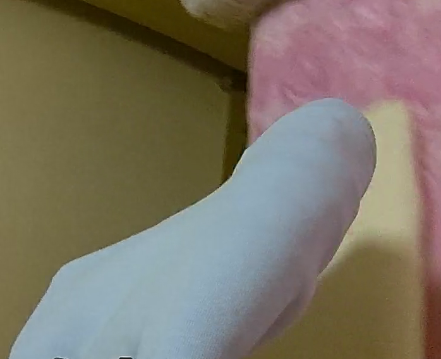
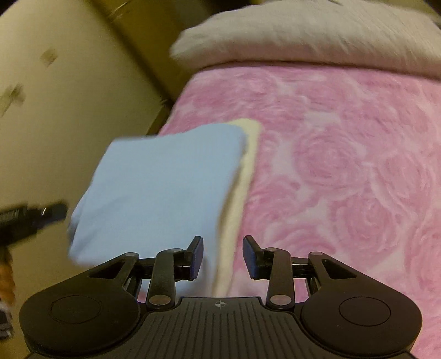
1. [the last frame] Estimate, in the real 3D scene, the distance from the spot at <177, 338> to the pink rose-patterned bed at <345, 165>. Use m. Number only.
0.33
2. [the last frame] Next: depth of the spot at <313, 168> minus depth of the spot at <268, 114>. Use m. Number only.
-0.10
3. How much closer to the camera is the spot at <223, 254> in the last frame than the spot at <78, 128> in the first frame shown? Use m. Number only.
1.23
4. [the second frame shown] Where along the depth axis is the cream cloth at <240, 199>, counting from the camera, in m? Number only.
0.28
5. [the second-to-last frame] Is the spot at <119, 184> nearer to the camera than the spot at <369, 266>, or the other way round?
spot at <369, 266>
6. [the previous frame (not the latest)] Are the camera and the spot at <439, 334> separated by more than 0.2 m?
Yes.
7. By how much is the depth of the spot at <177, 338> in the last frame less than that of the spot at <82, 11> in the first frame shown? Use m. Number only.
1.62
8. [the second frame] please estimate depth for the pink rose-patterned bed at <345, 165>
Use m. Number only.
0.28
